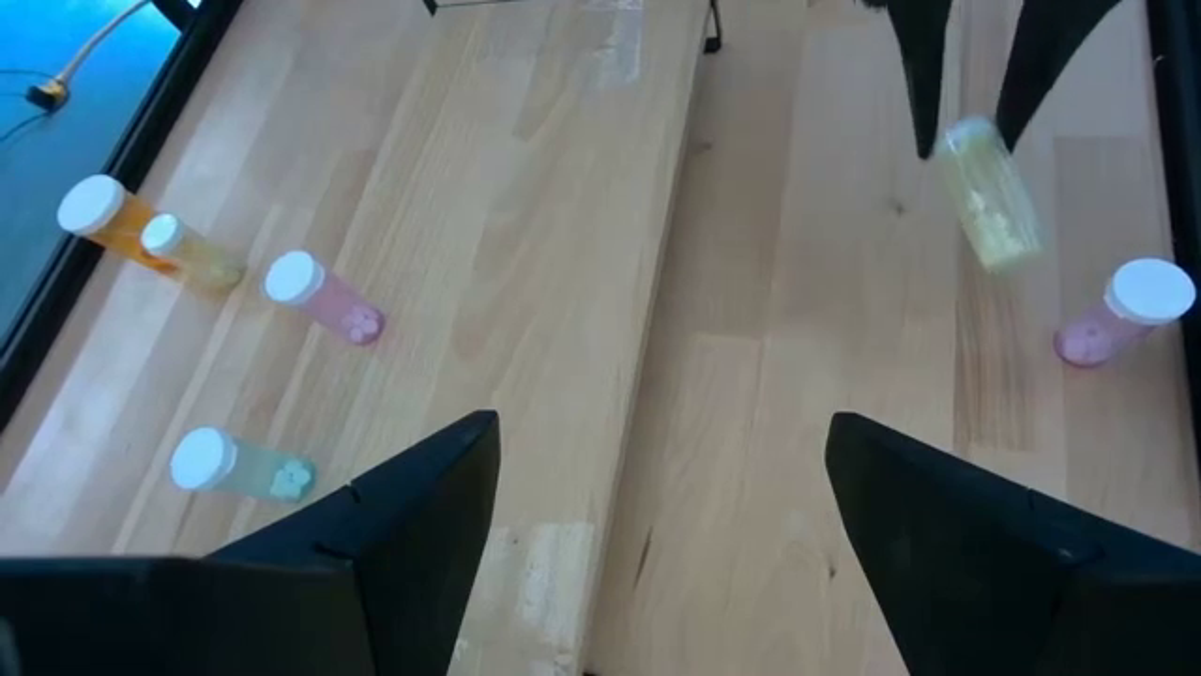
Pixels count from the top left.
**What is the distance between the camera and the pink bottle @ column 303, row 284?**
It's about 28.4 cm away.

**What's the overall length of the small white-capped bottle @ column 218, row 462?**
6.4 cm end to end.

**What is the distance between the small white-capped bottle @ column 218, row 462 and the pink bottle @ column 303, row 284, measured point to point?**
About 8.6 cm, straight-line.

